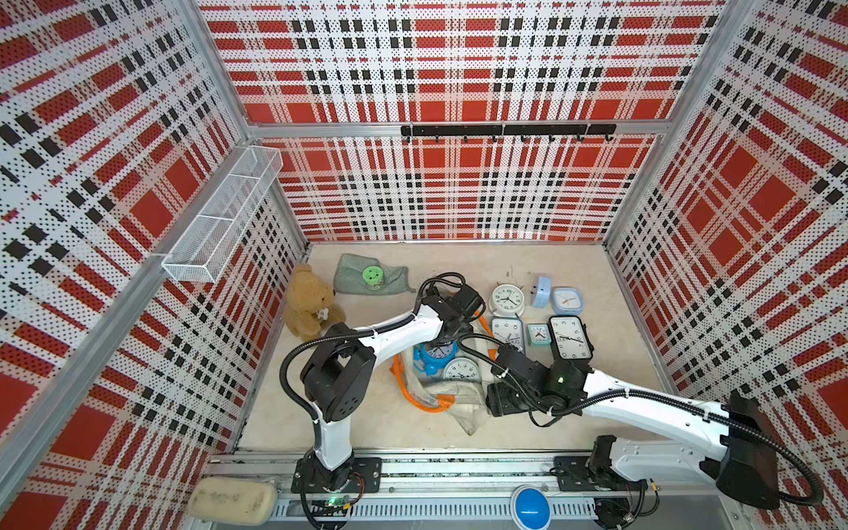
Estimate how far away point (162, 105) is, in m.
0.66
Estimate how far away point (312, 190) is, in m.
1.09
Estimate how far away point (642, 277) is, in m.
1.08
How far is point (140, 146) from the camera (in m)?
0.61
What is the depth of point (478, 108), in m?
0.89
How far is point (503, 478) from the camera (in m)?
0.76
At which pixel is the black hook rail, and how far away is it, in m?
(581, 130), 0.905 m
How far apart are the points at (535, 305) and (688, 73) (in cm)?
72.2
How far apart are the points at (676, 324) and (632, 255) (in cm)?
29.3
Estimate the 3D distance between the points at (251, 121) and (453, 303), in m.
0.75
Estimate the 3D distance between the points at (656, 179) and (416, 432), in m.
1.02
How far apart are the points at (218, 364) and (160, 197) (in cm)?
41.1
